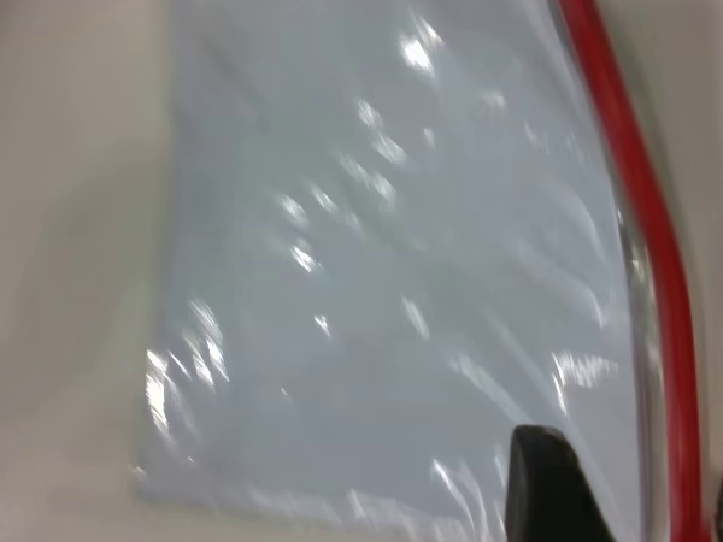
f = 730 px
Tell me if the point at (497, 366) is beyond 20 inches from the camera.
Nope.
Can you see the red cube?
Nope.
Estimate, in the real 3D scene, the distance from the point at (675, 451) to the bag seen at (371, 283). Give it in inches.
It comes to 4.6 inches.
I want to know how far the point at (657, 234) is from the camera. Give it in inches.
9.2 inches from the camera.
